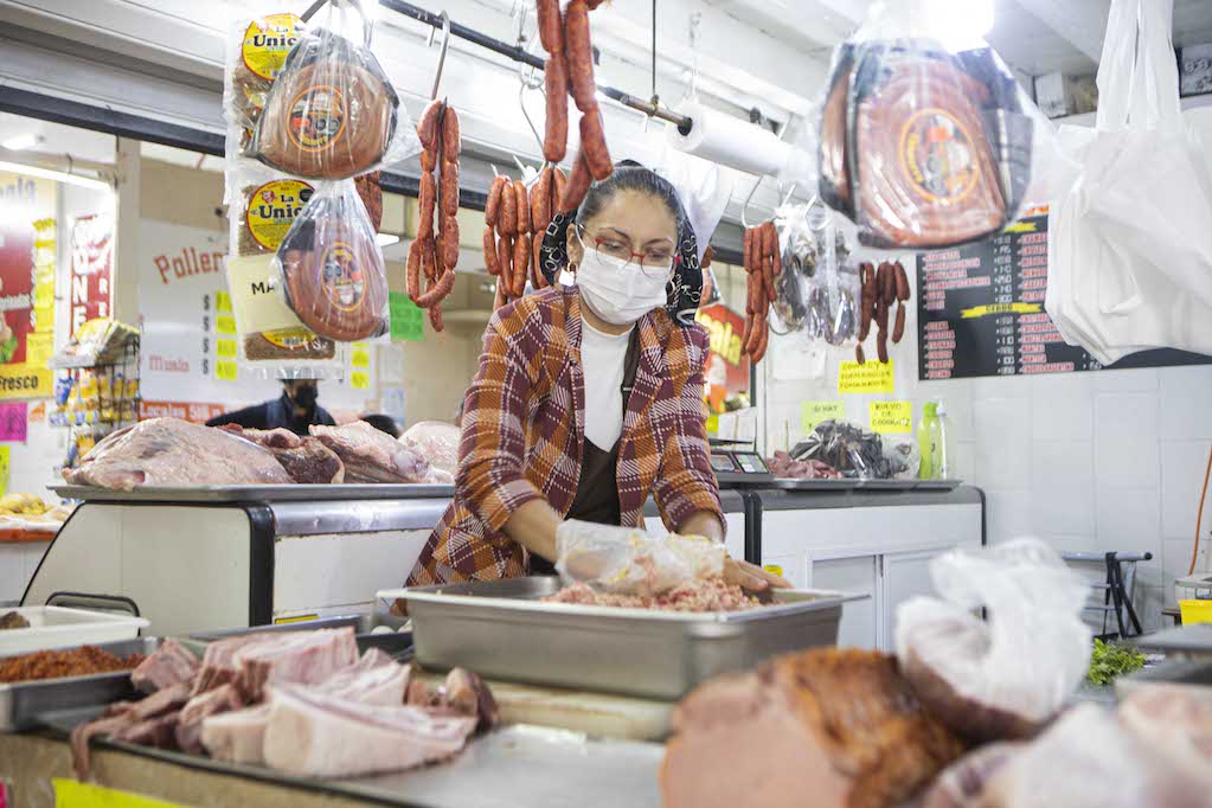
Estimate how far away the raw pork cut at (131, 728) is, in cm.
141.0
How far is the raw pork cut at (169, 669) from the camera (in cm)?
159.8
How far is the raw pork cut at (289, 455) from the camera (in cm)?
314.6
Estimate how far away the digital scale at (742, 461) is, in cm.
447.1
